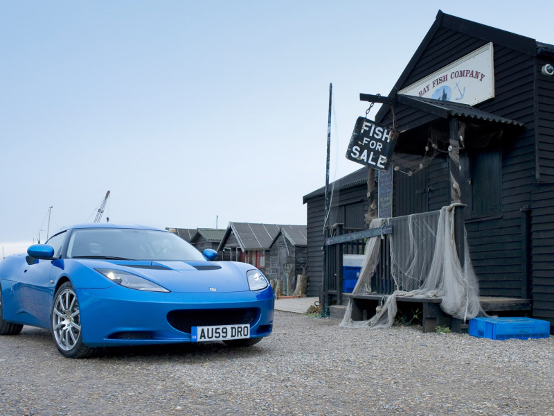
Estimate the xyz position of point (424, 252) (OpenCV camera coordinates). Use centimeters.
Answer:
(220, 66, 744)

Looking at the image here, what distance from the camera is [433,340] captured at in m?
5.95

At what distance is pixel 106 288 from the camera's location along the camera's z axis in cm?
421

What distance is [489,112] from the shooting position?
8.84m

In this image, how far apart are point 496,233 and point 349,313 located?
2.83m

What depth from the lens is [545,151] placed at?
7.76 m

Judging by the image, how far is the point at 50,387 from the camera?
338 centimetres

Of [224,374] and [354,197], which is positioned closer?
[224,374]

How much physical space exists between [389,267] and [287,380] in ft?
16.1

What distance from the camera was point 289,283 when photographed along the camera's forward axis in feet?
68.0

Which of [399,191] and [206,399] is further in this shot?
[399,191]

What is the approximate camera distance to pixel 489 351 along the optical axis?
5.18 meters

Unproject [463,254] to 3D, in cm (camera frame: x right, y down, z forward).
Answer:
(257, 63, 685)

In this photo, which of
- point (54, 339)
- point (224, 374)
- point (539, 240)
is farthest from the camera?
point (539, 240)

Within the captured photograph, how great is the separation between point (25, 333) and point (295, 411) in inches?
198

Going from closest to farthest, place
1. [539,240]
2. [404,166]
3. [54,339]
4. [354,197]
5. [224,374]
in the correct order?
1. [224,374]
2. [54,339]
3. [539,240]
4. [404,166]
5. [354,197]

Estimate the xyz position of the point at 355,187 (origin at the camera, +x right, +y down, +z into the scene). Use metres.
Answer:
(2.30, -0.60, 14.55)

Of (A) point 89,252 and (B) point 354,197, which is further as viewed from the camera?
(B) point 354,197

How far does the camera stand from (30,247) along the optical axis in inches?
193

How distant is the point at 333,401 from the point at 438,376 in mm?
1201

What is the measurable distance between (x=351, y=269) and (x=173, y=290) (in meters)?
6.49

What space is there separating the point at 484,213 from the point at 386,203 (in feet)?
10.6

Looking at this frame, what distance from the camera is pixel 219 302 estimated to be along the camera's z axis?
436cm
